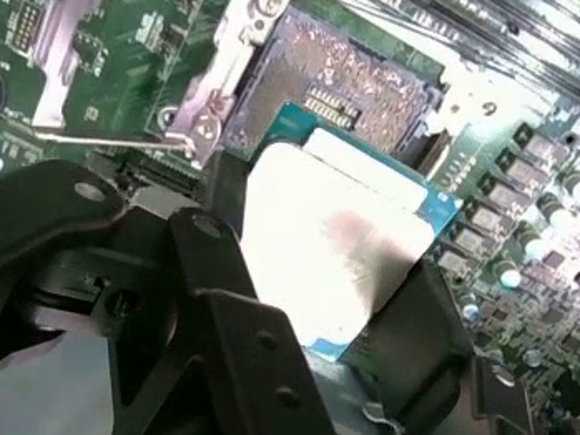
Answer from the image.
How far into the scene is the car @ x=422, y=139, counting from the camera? not in frame
At which pixel can you see the cpu, and how far away, in centimeters? x=333, y=243, 14.8 centimeters
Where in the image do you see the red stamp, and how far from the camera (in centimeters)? not in the image
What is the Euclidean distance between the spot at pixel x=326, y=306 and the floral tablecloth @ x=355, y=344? floral tablecloth not found
Give an estimate of the distance between the spot at pixel x=175, y=19 and the spot at pixel x=509, y=324. 17.5 centimeters
